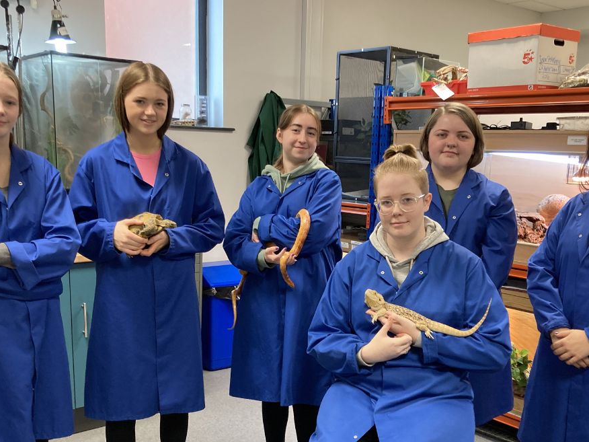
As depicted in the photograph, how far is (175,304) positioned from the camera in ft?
6.95

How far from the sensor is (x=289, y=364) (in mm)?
2170

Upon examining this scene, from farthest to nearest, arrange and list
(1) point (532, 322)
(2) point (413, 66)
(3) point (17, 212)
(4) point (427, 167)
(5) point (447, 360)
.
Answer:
(2) point (413, 66) > (1) point (532, 322) > (4) point (427, 167) > (3) point (17, 212) > (5) point (447, 360)

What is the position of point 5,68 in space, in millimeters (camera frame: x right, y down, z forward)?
(-938, -496, 1890)

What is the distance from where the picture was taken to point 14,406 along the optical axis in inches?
73.7

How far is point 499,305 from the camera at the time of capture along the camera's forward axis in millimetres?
1677

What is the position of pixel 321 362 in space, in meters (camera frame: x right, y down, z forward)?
(0.08, 0.42, 1.72)

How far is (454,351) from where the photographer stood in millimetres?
1586

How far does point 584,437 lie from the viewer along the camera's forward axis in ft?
6.19

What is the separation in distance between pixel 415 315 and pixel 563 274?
2.25 ft

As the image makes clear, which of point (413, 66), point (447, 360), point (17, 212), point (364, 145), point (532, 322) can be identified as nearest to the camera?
point (447, 360)

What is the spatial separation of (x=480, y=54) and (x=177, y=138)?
2.56m

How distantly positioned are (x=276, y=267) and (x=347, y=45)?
13.7 ft

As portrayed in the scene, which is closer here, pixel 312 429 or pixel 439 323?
pixel 439 323

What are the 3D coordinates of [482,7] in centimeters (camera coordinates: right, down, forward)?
(244, -278, 735)

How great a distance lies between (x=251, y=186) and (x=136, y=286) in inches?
24.7

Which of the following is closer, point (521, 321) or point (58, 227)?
point (58, 227)

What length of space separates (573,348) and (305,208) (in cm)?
106

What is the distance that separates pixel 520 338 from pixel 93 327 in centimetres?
224

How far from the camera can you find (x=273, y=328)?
7.26 feet

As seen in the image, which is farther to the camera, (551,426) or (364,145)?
(364,145)

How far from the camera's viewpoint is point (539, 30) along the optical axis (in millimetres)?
2700

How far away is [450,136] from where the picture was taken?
2127mm
